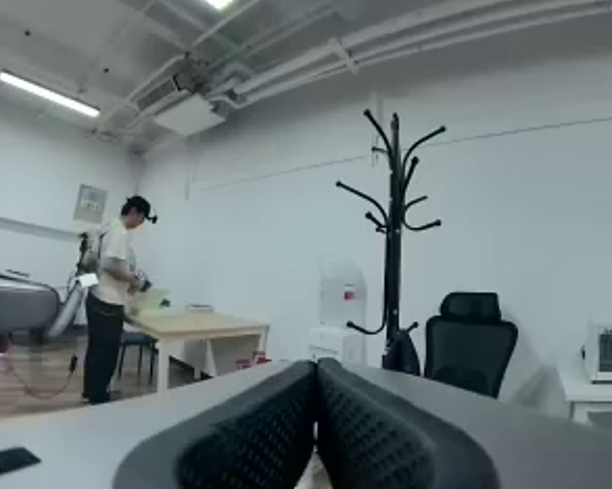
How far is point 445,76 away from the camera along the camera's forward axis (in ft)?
7.041

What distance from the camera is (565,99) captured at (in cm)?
158.6

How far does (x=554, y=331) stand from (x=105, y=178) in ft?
20.029

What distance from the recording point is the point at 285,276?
112.47 inches

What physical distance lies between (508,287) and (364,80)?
2110 mm

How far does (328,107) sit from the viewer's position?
2844 mm

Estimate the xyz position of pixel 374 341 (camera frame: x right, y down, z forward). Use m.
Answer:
(0.493, 0.709, 2.248)

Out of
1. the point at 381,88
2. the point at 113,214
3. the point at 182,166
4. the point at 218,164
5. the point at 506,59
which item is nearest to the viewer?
the point at 506,59

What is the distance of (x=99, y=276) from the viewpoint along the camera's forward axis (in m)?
2.261

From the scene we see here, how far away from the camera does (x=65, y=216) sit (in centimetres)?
432.2

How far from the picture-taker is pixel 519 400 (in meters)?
1.595

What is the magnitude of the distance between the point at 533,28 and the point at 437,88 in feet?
2.982

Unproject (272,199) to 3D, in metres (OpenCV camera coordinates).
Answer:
(-0.333, -0.442, 3.107)

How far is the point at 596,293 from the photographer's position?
4.630 feet

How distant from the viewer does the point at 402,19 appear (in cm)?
170.4

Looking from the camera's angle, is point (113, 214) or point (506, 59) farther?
point (113, 214)

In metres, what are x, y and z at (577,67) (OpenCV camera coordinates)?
(1.854, -1.148, 1.528)

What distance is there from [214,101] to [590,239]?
358.9 cm

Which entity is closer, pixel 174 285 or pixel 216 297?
pixel 216 297

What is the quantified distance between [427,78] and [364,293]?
1796 mm

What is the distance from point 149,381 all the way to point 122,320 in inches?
42.00

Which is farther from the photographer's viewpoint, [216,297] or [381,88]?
[216,297]

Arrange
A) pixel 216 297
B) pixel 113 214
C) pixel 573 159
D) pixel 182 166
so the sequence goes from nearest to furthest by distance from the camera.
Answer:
pixel 573 159
pixel 216 297
pixel 182 166
pixel 113 214
